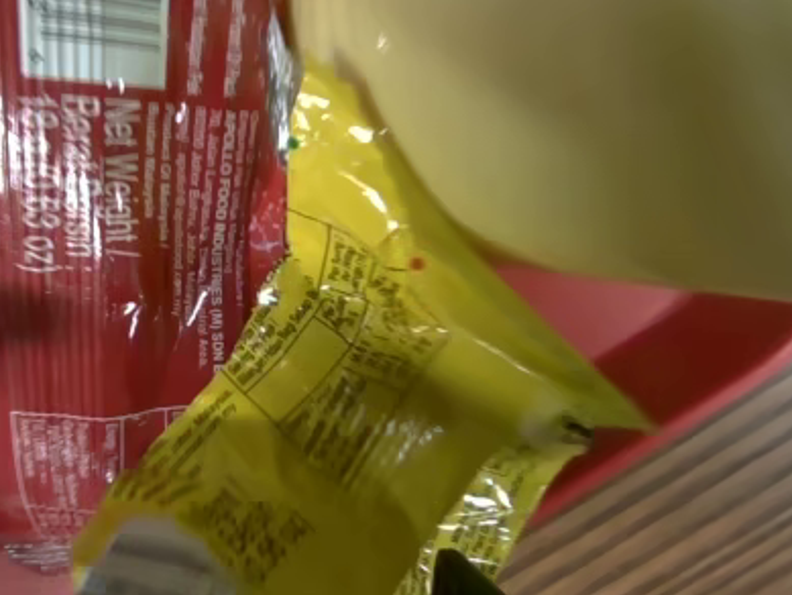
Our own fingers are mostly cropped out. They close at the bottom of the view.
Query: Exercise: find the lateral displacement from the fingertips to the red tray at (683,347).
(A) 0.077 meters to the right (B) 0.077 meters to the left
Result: A
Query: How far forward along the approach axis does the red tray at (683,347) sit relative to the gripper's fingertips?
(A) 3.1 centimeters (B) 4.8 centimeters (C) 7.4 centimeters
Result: B
